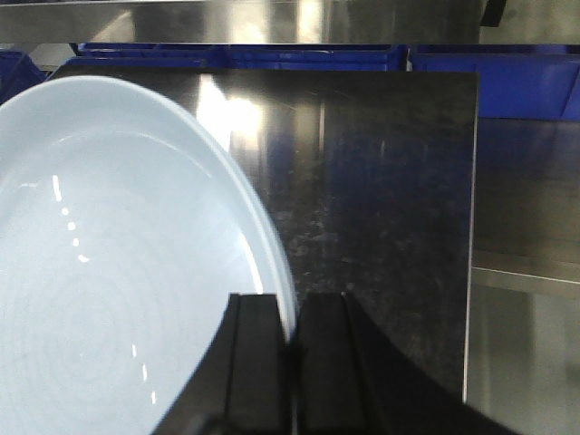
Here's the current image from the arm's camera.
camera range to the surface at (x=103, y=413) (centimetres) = 16.1
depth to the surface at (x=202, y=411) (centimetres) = 7.3
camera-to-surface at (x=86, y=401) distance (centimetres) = 16.5
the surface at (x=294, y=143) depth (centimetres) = 50.6
